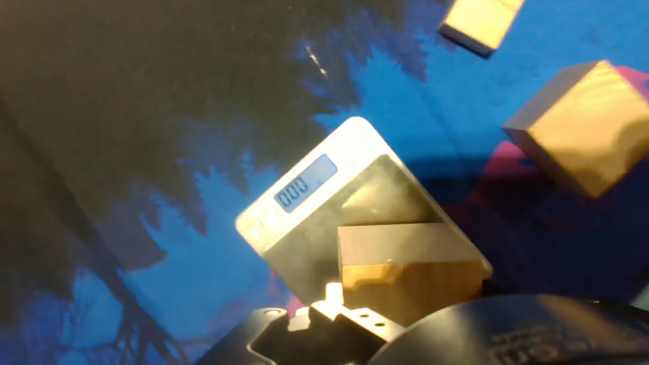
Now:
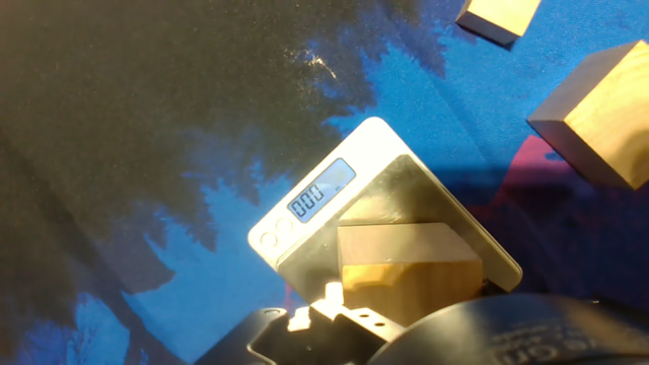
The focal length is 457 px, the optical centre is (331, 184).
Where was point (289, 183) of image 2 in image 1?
[276, 173]
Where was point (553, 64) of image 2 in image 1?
[528, 74]
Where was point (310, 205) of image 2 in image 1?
[295, 196]
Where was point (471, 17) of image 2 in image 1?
[449, 29]
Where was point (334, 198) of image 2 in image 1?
[317, 190]
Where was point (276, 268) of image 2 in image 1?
[262, 254]
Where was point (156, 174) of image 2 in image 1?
[152, 161]
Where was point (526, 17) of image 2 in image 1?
[500, 32]
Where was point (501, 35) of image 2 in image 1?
[478, 46]
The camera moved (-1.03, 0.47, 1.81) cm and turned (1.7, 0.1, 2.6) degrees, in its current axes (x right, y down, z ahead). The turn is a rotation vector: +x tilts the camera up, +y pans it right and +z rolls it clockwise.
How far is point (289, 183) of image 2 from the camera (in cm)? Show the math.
Match in image 1: (276, 173)
Lens distortion: small
With the camera's turn undone = (276, 173) rotated by (-1.7, -0.1, -2.6) degrees = (275, 189)
Shift in x = 275 - 289 = -14 px
Pixels from centre = 275 - 331 = -56 px
Depth = (focal length * move right - pixels from centre * move ahead) / shift = (457 * (-1.03) - (-56) * 1.81) / (-14) = (-470.71 - (-101.36)) / (-14) = -369.35 / (-14) = 26.4 cm
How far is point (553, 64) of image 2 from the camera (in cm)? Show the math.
Match in image 1: (528, 74)
Lens distortion: small
With the camera's turn undone = (528, 74) rotated by (-1.7, -0.1, -2.6) degrees = (521, 80)
Shift in x = 521 - 553 = -32 px
Pixels from centre = 521 - 331 = 190 px
Depth = (focal length * move right - pixels from centre * move ahead) / shift = (457 * (-1.03) - 190 * 1.81) / (-32) = (-470.71 - 343.9) / (-32) = -814.61 / (-32) = 25.5 cm
